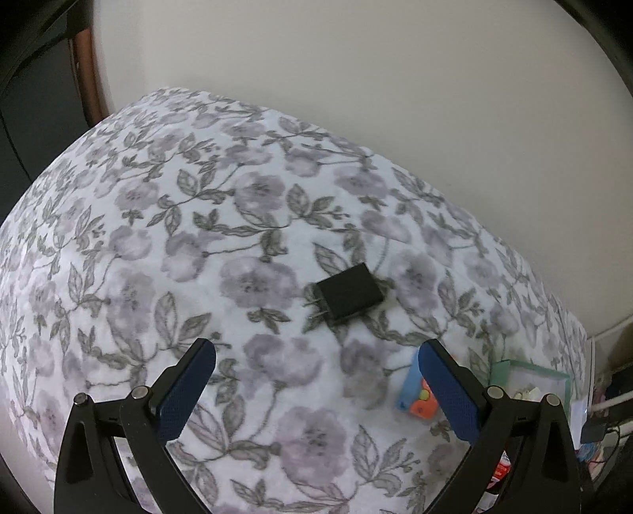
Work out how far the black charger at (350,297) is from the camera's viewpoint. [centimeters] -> 21.2 centimeters.
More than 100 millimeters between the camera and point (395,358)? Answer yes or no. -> Yes
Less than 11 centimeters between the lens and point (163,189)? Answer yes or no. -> No
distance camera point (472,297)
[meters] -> That's 0.265 meters.
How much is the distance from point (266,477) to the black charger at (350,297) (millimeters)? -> Just about 182 millimeters.
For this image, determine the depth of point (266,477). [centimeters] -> The camera is 15.0 centimeters from point (266,477).
